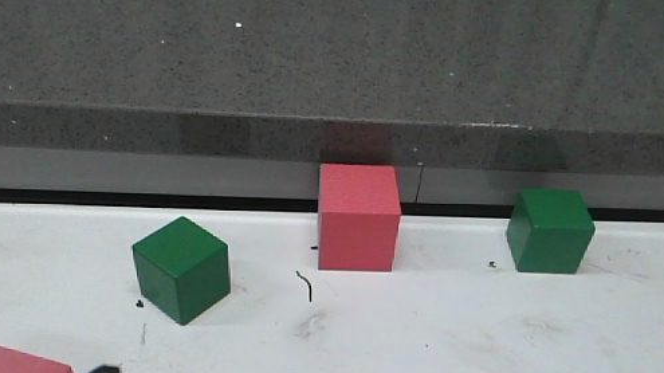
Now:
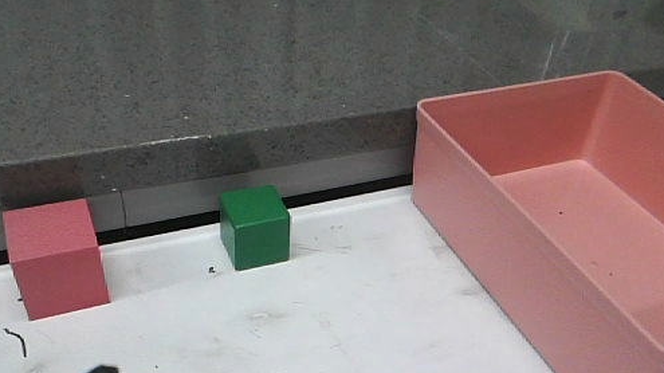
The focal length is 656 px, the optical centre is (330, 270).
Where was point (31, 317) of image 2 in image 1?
[320, 266]
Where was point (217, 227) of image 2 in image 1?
[506, 222]
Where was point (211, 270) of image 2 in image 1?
[491, 264]
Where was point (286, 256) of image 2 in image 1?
[573, 270]
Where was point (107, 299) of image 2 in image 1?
[389, 268]
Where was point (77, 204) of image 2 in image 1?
[385, 170]
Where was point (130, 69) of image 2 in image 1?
[457, 48]
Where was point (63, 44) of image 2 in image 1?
[396, 16]
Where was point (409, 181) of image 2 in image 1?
out of view
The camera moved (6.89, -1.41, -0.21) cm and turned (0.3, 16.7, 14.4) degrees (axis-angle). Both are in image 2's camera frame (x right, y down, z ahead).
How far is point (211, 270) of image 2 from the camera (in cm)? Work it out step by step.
Match in image 1: (491, 264)
Lens distortion: small
Corrected for the turn = (491, 264) rotated by (-0.3, -16.7, -14.4) degrees = (293, 252)
Disparity in x = 293 − 211 = 82 px
Pixels from centre = 293 − 330 = -37 px
Depth = (focal length × move right − pixels from centre × move ahead) / disparity = (656 × 6.89 − (-37) × (-0.21)) / 82 = (4519.84 − 7.77) / 82 = 4512.07 / 82 = 55.0 cm
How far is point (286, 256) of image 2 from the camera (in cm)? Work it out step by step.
Match in image 1: (573, 270)
Lens distortion: small
Corrected for the turn = (573, 270) rotated by (-0.3, -16.7, -14.4) degrees = (367, 240)
Disparity in x = 367 − 286 = 81 px
Pixels from centre = 367 − 330 = 37 px
Depth = (focal length × move right − pixels from centre × move ahead) / disparity = (656 × 6.89 − 37 × (-0.21)) / 81 = (4519.84 − (-7.77)) / 81 = 4527.61 / 81 = 55.9 cm
